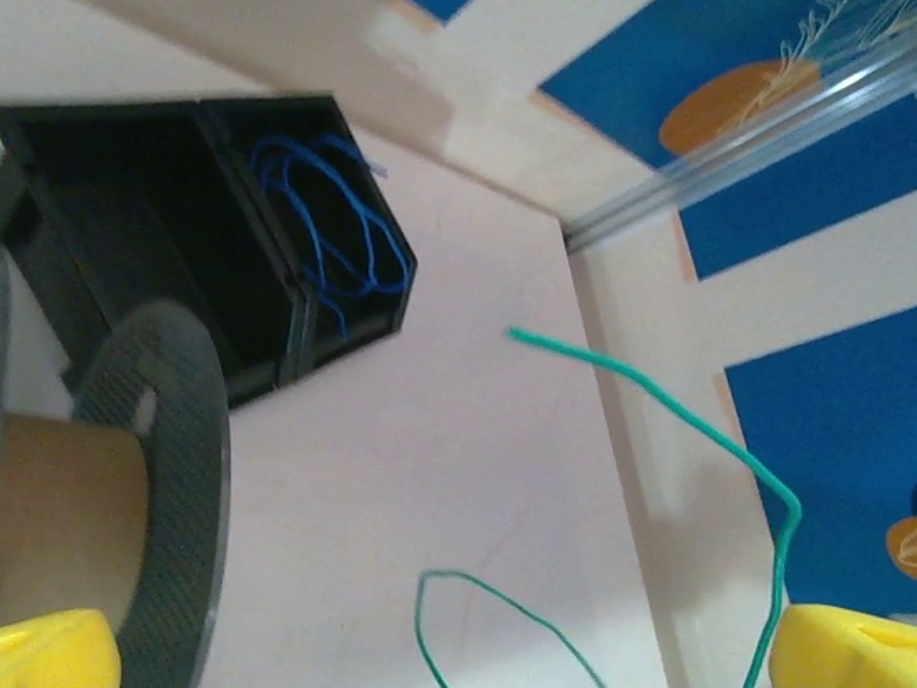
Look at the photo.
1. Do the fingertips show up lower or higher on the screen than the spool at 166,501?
In the image, the fingertips appear lower than the spool at 166,501.
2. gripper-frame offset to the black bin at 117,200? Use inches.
In the end effector's own frame, reaching the black bin at 117,200 takes a move of 8 inches left, 0 inches up and 14 inches forward.
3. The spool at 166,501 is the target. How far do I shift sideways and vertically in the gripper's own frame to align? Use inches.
The alignment correction needed for the spool at 166,501 in the end effector's frame is 4 inches left and 2 inches down.
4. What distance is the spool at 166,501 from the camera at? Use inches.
The spool at 166,501 appears at a camera distance of 9 inches.
